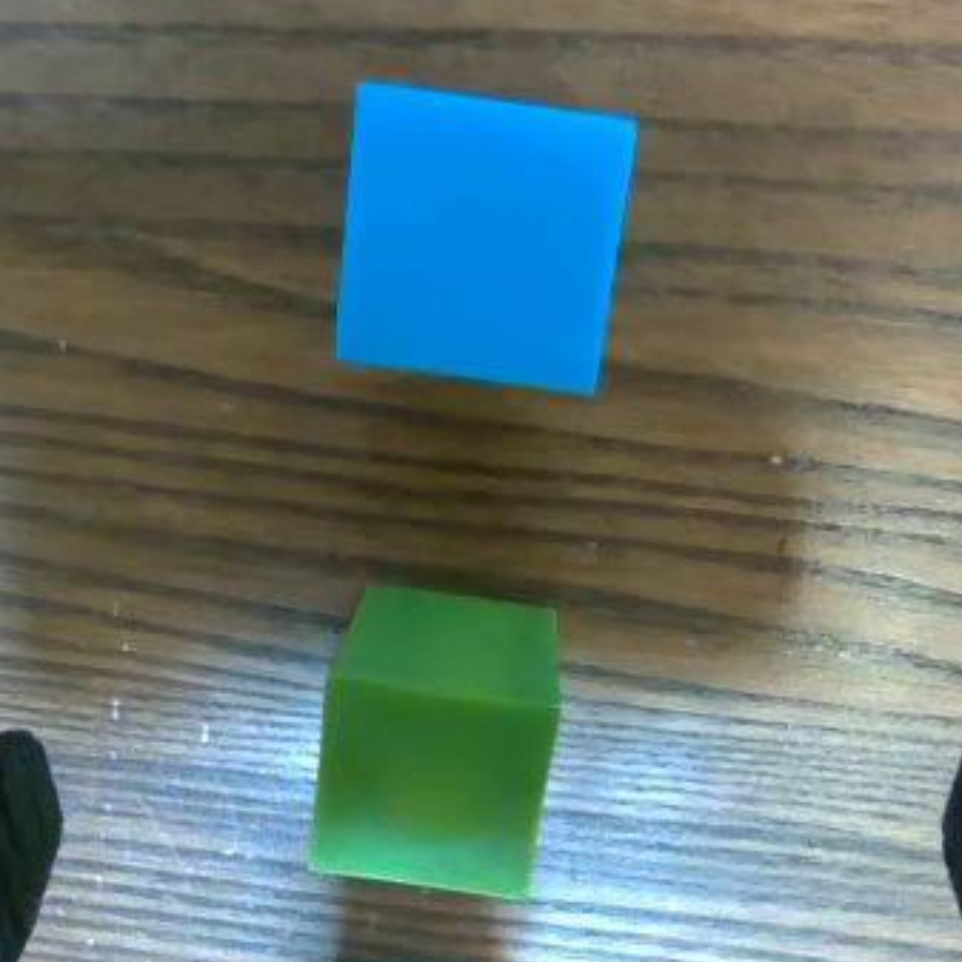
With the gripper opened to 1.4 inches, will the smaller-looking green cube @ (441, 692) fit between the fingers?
Yes
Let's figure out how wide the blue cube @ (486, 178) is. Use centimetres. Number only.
2.5
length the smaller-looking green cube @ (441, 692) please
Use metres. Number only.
0.035
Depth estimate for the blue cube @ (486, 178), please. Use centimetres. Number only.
8.5
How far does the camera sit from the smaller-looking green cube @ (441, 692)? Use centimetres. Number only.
10.1
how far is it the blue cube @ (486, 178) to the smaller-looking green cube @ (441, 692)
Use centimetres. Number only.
5.3
